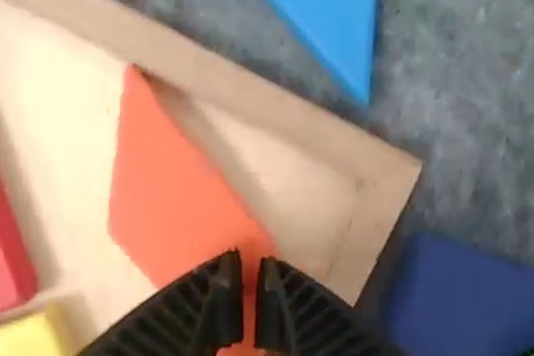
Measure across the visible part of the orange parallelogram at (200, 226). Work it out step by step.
Actual size ≈ 2.7 cm
Edges: (143, 270), (239, 196)
Apparent size = √((239 - 143)² + (270 - 196)²) = 121 px
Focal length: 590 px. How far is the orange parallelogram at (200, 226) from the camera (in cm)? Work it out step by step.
Distance from the camera = focal length × actual size / apparent size = 590 × 2.7 / 121 = 13.2 cm
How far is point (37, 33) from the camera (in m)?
0.127
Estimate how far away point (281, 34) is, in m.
0.130
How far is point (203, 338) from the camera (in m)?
0.104
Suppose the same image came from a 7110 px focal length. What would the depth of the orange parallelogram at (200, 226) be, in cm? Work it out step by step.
Distance from the camera = focal length × actual size / apparent size = 7110 × 2.7 / 121 = 158.7 cm
